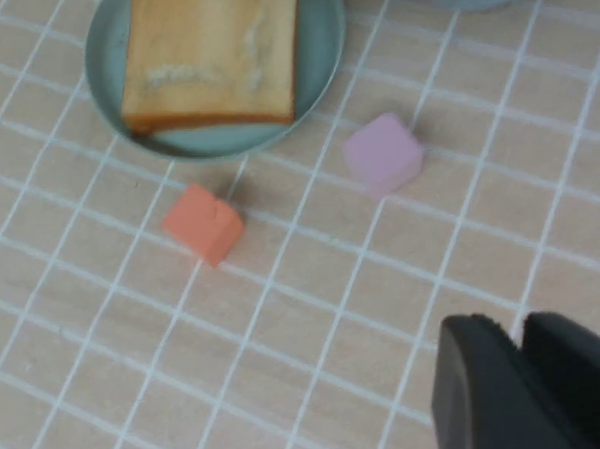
I need the width of the pink cube located at (384, 153). 1.8 inches
How wide is the orange-red cube located at (204, 223) from the gripper's point of view? 1.9 inches
Which is the closer of the two, the pink cube located at (384, 153) or the plate? The pink cube
